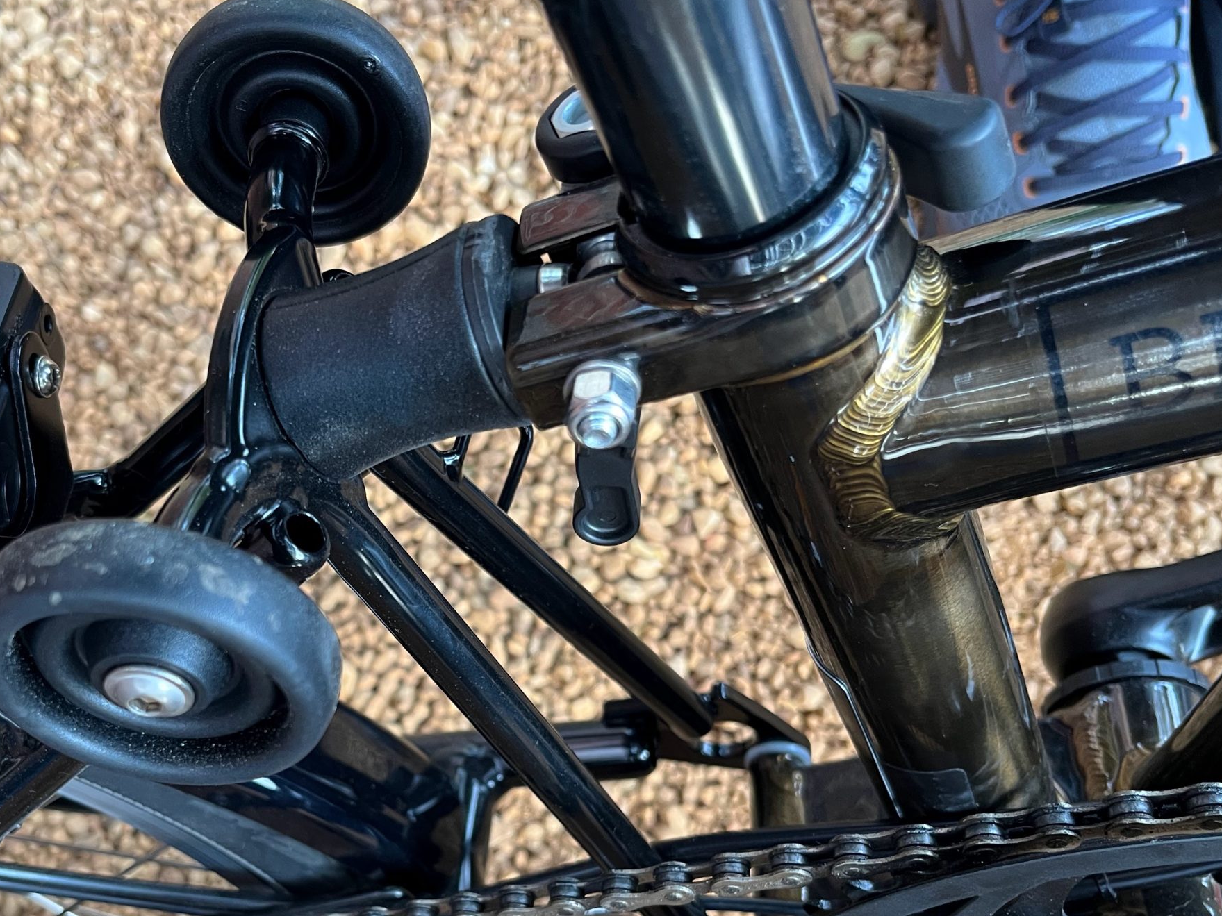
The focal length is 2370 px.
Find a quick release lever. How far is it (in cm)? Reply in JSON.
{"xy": [604, 450], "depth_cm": 50.9}
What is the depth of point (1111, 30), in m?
0.946
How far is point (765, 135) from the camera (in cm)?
47.5
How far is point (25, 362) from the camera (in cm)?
57.8
